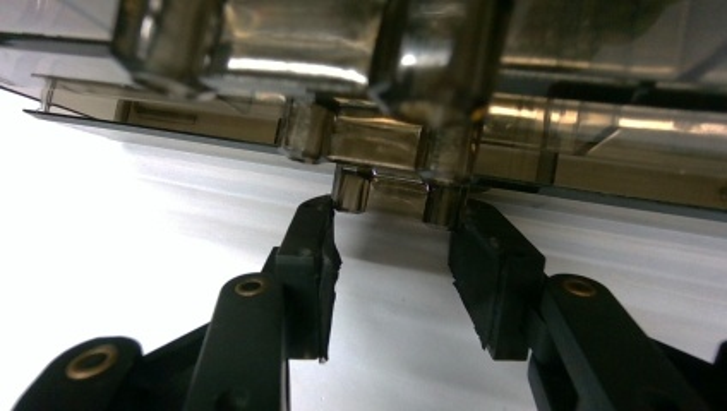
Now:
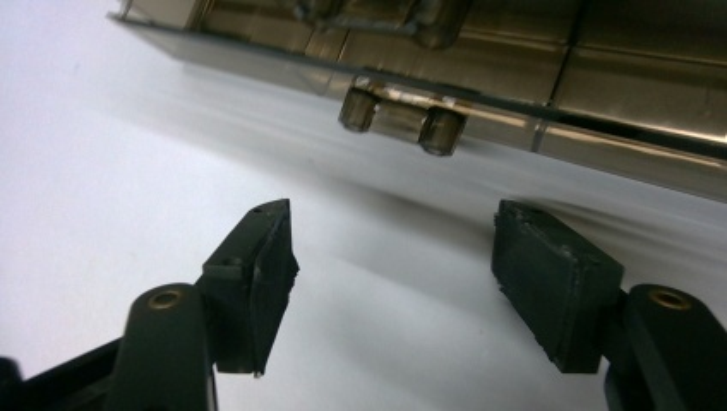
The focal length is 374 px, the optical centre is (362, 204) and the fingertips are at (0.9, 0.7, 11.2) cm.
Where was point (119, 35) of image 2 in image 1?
[42, 124]
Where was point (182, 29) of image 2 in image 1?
[113, 122]
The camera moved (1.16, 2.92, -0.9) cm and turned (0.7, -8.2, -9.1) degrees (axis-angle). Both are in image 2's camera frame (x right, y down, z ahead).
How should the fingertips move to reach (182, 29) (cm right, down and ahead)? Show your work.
Match in image 1: (113, 122)
Lens distortion: small
With the camera's turn undone = (113, 122) rotated by (-0.7, 8.2, 9.1) degrees = (198, 101)
Disparity in y = 101 - 29 = 72 px
Pixels from centre = 101 - 204 = -103 px
Depth = (focal length × move down - pixels from centre × move ahead) / disparity = (374 × 2.92 - (-103) × (-0.9)) / 72 = (1092.08 - 92.7) / 72 = 999.38 / 72 = 13.9 cm
Right of the camera = (x - centre x) × depth / focal length = (182 - 362) × 13.9 / 374 = -6.7 cm
Down from the camera = (y - centre y) × depth / focal length = (29 - 204) × 13.9 / 374 = -6.5 cm
From the fingertips = (right, down, depth) - fingertips = (-6.7, -6.5, 13.9) - (0.9, 0.7, 11.2) = (-7.6, -7.2, 2.7) cm
Between the fingers? no
